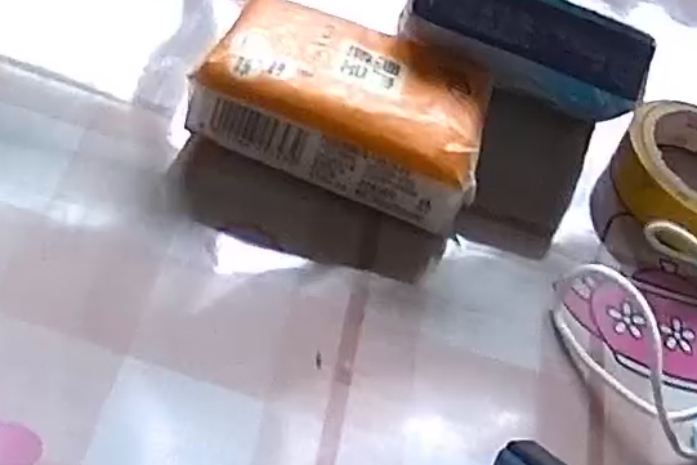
How long is the orange tissue pack at pixel (374, 117) in reality? Reply in plain English.

Maybe 7.3 centimetres.

Length of the straight line joining the blue tissue pack at pixel (531, 35) and the orange tissue pack at pixel (374, 117)? Reply in plain English.

approx 5.7 centimetres

